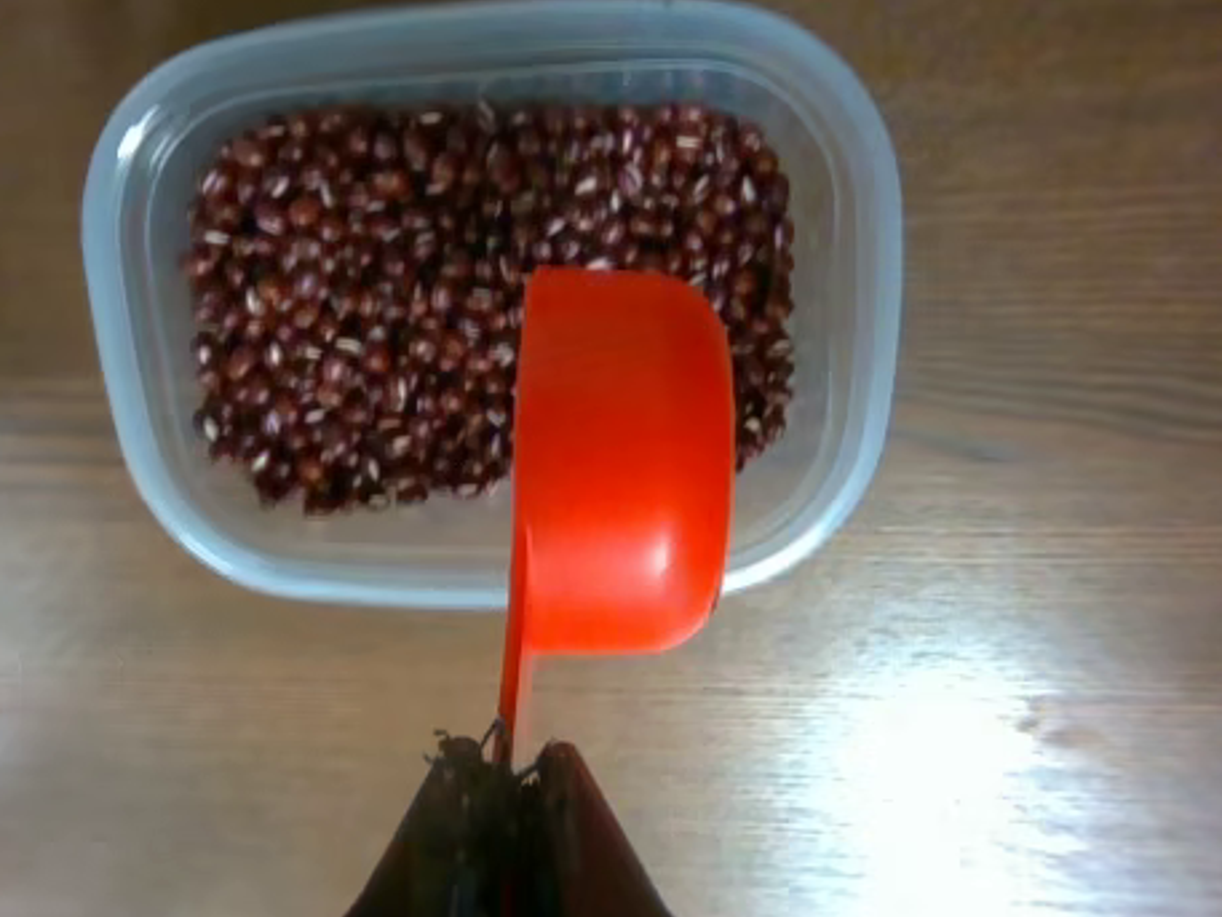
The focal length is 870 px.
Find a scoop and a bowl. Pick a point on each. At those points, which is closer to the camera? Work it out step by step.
Scoop: pixel (624, 410), depth ≈ 9.9 cm
Bowl: pixel (605, 49), depth ≈ 15.9 cm
Compare the depths: 9.9 < 15.9
Closer: scoop
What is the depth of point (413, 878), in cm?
6.4
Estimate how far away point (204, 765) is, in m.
0.30
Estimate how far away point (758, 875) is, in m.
0.29
